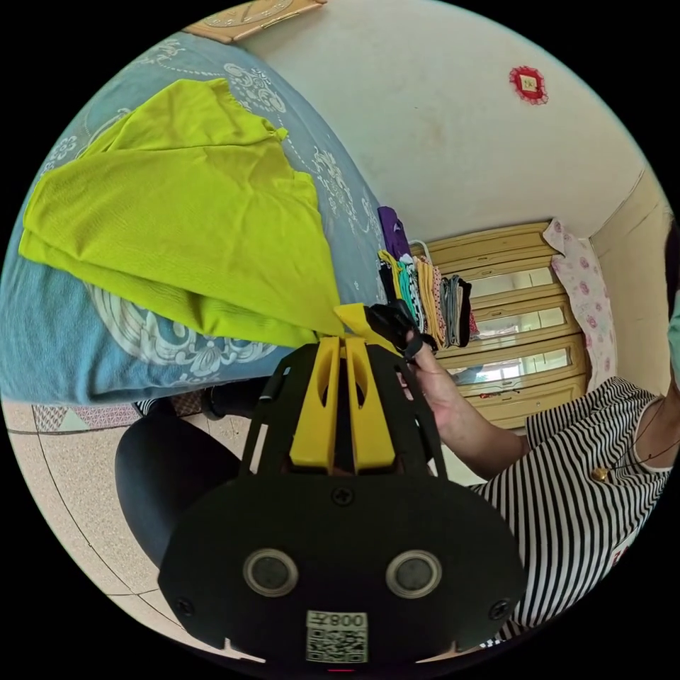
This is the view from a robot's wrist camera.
Report the depth value at pixel x=357, y=169. 816 mm.
Note to self: check how much farther pixel x=520, y=329 is from the camera than pixel x=219, y=503. 1260 mm.
closer one? pixel x=416, y=237 / pixel x=403, y=427 Pixel x=403, y=427.
What distance separates pixel x=486, y=370 from the camera? 1485 mm.
what's the real distance pixel x=486, y=370 to pixel x=403, y=427 1894 mm.
Looking at this photo, what's the depth of pixel x=309, y=506? 44 mm.
